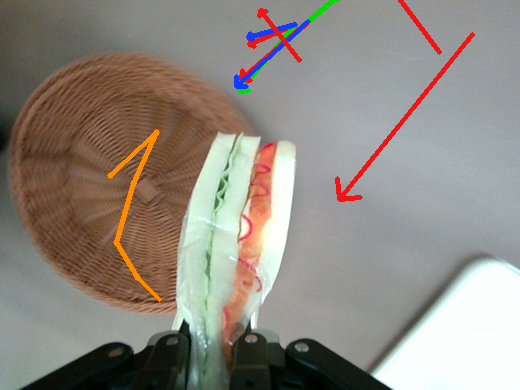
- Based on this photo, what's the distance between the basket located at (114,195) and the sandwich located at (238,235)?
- 29.2 cm
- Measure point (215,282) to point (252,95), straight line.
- 26.2 cm
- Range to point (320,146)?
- 35.4 cm
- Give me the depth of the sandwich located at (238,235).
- 13.8 cm
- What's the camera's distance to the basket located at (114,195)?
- 37.7 cm
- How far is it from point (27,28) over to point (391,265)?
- 49.9 cm
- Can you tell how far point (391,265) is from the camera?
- 38.4 cm
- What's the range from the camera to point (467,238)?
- 36.6 cm
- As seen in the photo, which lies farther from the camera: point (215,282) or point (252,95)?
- Point (252,95)
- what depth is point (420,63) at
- 32.3 cm
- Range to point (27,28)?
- 34.8 cm
